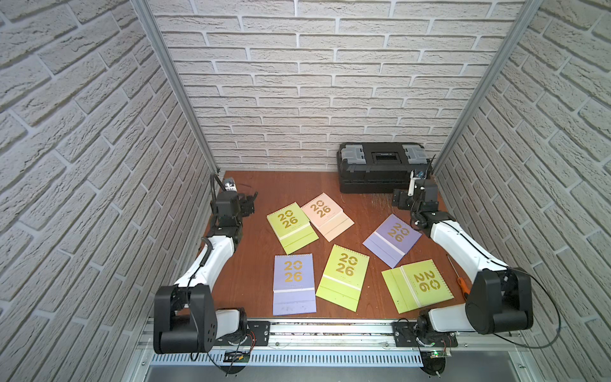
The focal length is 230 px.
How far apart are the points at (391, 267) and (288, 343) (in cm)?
46.2
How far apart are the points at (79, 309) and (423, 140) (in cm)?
136.0
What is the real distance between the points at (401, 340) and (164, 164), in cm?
102.1
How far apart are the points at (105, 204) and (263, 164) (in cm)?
72.8
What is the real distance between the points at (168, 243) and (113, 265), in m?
0.25
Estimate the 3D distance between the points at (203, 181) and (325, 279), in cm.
76.9
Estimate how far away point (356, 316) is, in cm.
79.4
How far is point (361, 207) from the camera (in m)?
1.09
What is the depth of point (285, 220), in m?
1.03
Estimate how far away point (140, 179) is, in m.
0.73
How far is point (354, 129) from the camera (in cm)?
109.6
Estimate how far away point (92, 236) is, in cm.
57.3
